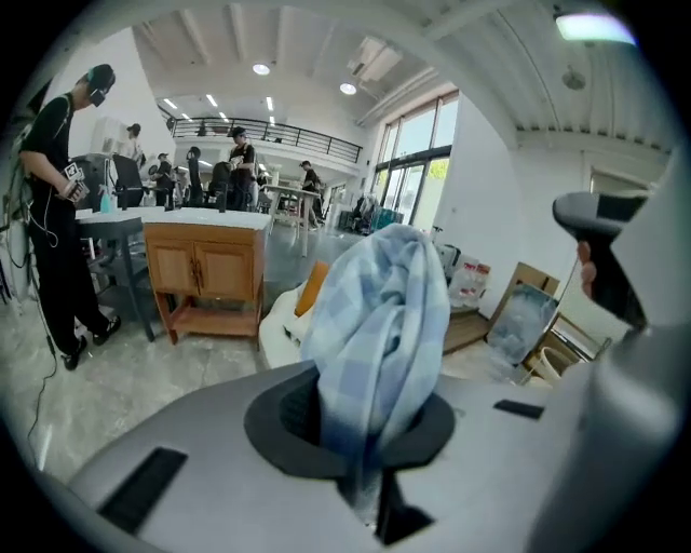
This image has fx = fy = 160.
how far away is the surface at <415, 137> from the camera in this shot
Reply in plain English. The depth at the surface at <415, 137> is 3.65 metres.
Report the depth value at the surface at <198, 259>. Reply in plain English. The range from the camera to the surface at <198, 259> is 0.59 metres.
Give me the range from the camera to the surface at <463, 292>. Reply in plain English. Measured from the camera, the surface at <463, 292> is 1.76 metres away.
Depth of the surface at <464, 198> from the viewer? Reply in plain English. From where the picture was taken, the surface at <464, 198> is about 2.32 metres away.
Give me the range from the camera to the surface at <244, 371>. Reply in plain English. The picture puts the surface at <244, 371> at a depth of 0.78 metres.
